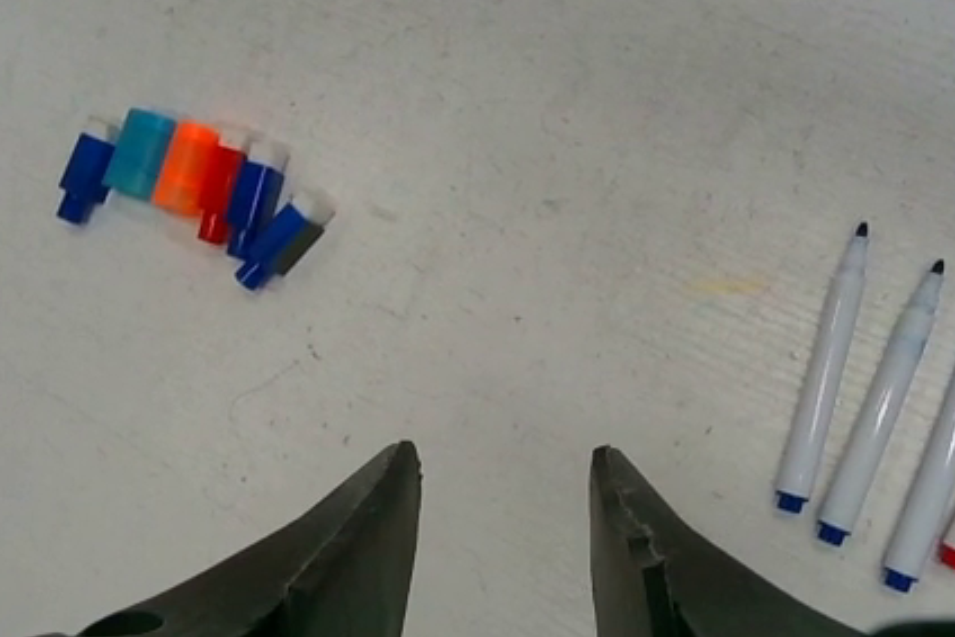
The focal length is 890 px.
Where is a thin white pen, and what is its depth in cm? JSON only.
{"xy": [881, 408], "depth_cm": 25.4}
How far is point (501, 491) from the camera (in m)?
0.28
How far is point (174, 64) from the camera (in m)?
0.33
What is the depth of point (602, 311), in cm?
28.2
